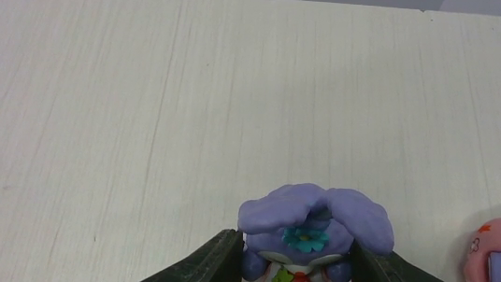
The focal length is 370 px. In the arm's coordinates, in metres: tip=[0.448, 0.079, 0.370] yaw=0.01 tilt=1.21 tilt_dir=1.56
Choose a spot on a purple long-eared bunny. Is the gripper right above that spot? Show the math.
Purple long-eared bunny: at (306, 224)
Where the gripper would land: (290, 218)
Error right in the picture ≈ 0.003 m
Error up in the picture ≈ -0.010 m
Picture right, in the arm's axes = (cos(yaw), sin(yaw)) = (cos(0.01), sin(0.01)) = (1.000, 0.010)
Picture up, in the arm's axes = (-sin(yaw), cos(yaw)) = (-0.010, 1.000)
Move = error right · picture right + error up · picture up = 0.003 · (1.000, 0.010) + (-0.010) · (-0.010, 1.000) = (0.003, -0.010) m
New position = tip + move = (0.448, 0.079) + (0.003, -0.010) = (0.451, 0.069) m
Distance to move = √(0.003² + (-0.010)²) = 0.010 m
Lined up (within 0.02 m)? 0.010 < 0.02, so yes
